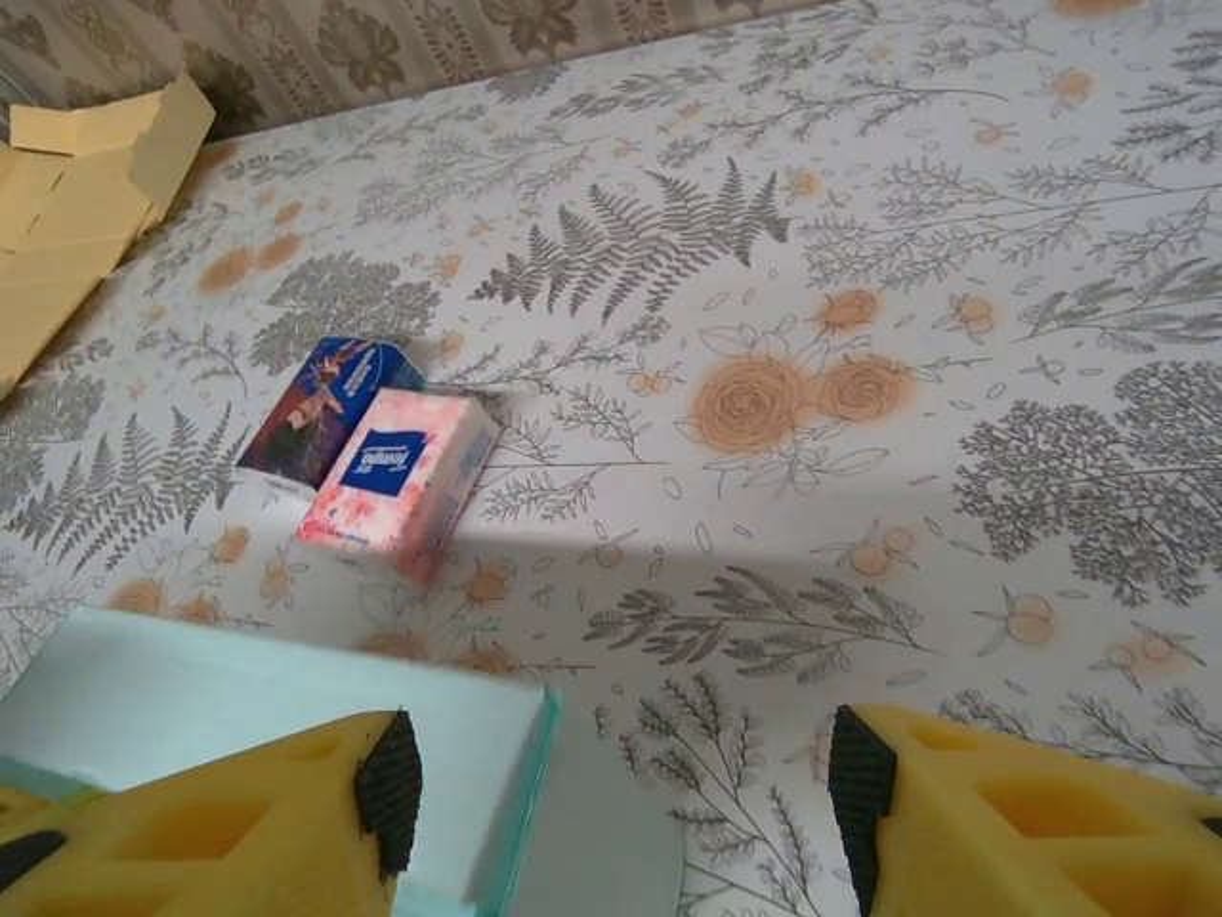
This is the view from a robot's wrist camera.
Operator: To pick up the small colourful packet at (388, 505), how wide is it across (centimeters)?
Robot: I'd say 5.5 cm.
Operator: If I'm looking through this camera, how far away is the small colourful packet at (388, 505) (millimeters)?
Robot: Close to 278 mm.
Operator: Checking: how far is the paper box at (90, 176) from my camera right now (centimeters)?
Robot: 60.2 cm from the camera.
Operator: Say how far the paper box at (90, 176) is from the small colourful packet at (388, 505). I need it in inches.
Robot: Roughly 21.0 in.
